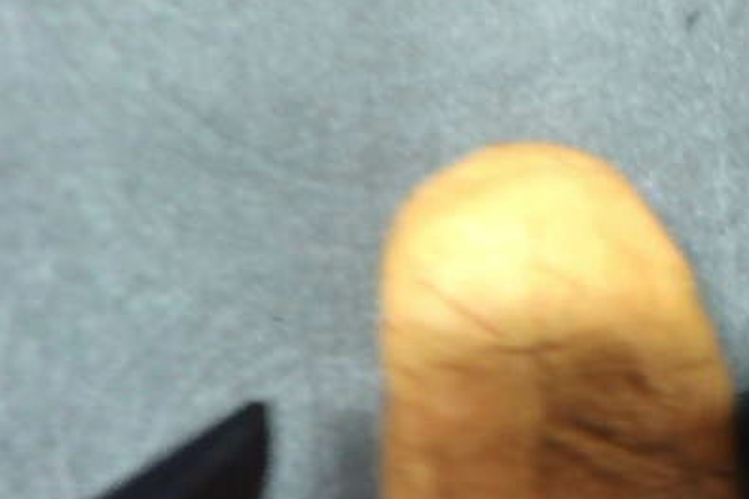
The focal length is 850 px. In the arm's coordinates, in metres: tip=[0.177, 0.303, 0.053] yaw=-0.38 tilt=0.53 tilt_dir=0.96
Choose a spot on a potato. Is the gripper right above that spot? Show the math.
Potato: pixel (550, 414)
Spot straight below the gripper: (507, 426)
Offset right in the image ≈ 0.004 m
Offset up in the image ≈ 0.003 m
Image right, in the arm's axes = (cos(yaw), sin(yaw)) = (cos(-0.38), sin(-0.38)) = (0.929, -0.371)
Image up, in the arm's axes = (-sin(yaw), cos(yaw)) = (0.371, 0.929)
Move = offset right × image right + offset up × image up = 0.004 × (0.929, -0.371) + 0.003 × (0.371, 0.929) = (0.005, 0.001) m
Target = tip + move = (0.177, 0.303) + (0.005, 0.001) = (0.182, 0.304) m
Length of the move = √(0.005² + 0.001²) = 0.005 m
Lined up (within 0.02 m)? 0.005 < 0.02, so yes
